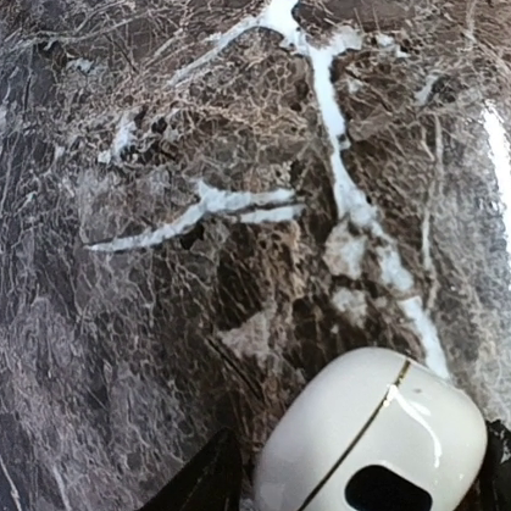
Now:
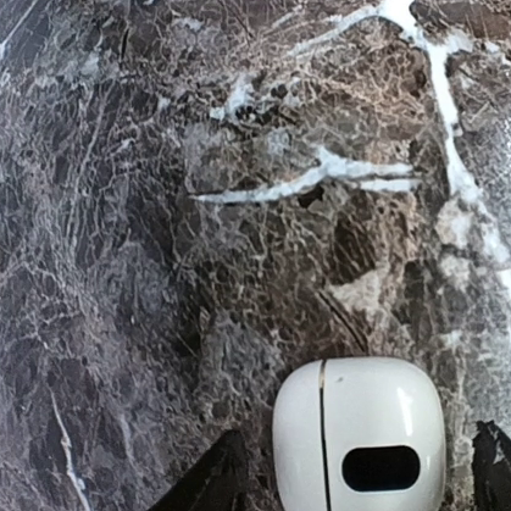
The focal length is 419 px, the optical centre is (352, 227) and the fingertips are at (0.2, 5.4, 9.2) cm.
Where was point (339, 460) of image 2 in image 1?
out of view
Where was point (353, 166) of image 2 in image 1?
[232, 198]
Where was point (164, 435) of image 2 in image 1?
[91, 486]
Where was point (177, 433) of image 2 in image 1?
[102, 484]
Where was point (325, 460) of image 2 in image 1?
out of view
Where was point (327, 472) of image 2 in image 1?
out of view
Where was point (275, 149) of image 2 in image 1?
[156, 189]
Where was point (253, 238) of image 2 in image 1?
[142, 286]
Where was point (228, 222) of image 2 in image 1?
[119, 271]
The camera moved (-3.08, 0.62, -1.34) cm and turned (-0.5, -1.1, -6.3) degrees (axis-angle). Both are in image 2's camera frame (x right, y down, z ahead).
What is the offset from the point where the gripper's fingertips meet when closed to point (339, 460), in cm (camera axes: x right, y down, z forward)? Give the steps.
Match in image 1: out of view, so can't triangulate
Depth ≈ 8.4 cm
Right of the camera ≈ -0.3 cm
Down from the camera ≈ 5.2 cm
Offset = (right, down, depth) - fingertips = (-0.3, 5.2, 8.4) - (0.2, 5.4, 9.2) = (-0.5, -0.2, -0.8) cm
If I closed now, would that point be between the fingertips? yes
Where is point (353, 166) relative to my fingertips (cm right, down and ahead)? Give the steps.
Match in image 1: (232, 198)
Lens distortion: small
With the camera's turn undone = (232, 198) rotated by (0.5, 1.1, 6.3) degrees = (245, 182)
Parallax in x = 245 - 353 = -108 px
Pixels from centre = 245 - 352 = -107 px
Depth = (focal length · move right - pixels from centre · move ahead) / parallax = (419 · (-3.08) - (-107) · (-1.34)) / (-108) = (-1290.52 - 143.38) / (-108) = -1433.9 / (-108) = 13.3 cm
Right of the camera = (x - centre x) · depth / focal length = (353 - 352) · 13.3 / 419 = 0.0 cm
Down from the camera = (y - centre y) · depth / focal length = (166 - 227) · 13.3 / 419 = -1.9 cm
Offset = (right, down, depth) - fingertips = (0.0, -1.9, 13.3) - (0.2, 5.4, 9.2) = (-0.2, -7.3, 4.1) cm
If I closed now, would that point be between the fingertips? no
